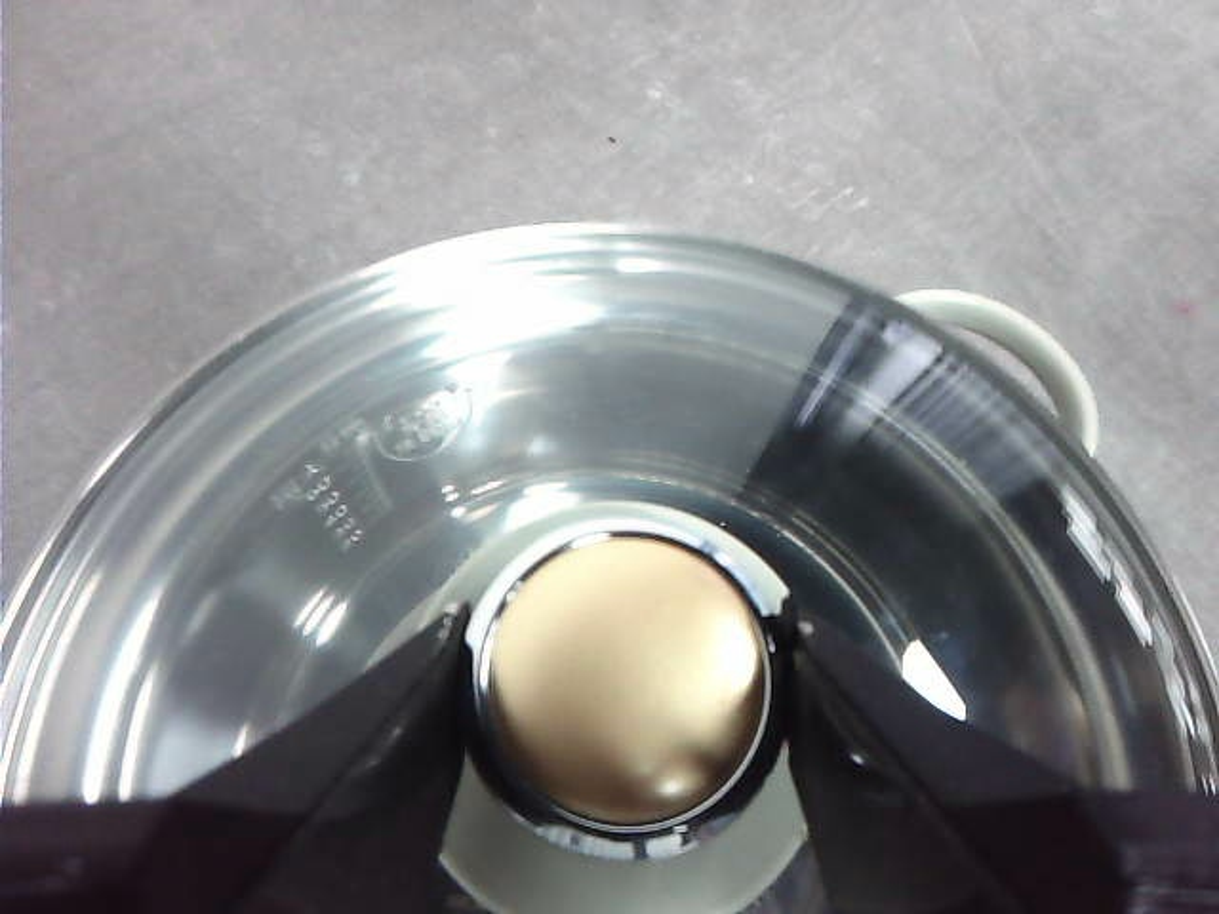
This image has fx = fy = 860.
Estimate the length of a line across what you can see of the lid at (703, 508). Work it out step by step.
True size ~ 22.4 cm
Endpoints: (72, 515), (1123, 505)
Size in the image = sqrt((1123 - 72)**2 + (515 - 505)**2) = 1051 px
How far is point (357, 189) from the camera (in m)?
0.403
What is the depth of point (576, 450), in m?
0.213
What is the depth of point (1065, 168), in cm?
43.1
